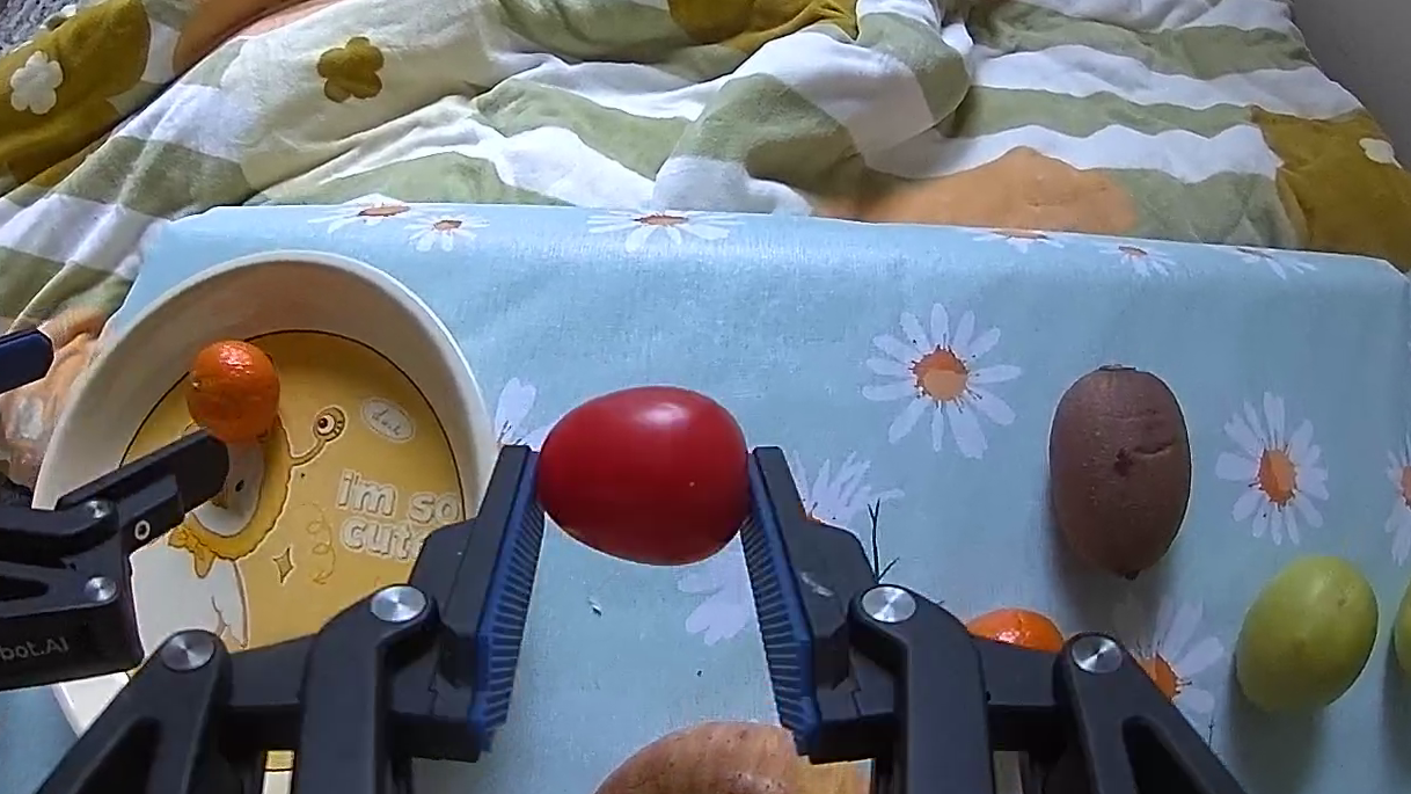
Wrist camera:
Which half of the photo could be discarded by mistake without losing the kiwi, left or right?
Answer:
left
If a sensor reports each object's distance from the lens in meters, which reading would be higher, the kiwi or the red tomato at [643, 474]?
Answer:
the kiwi
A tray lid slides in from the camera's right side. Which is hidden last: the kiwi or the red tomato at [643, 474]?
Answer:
the red tomato
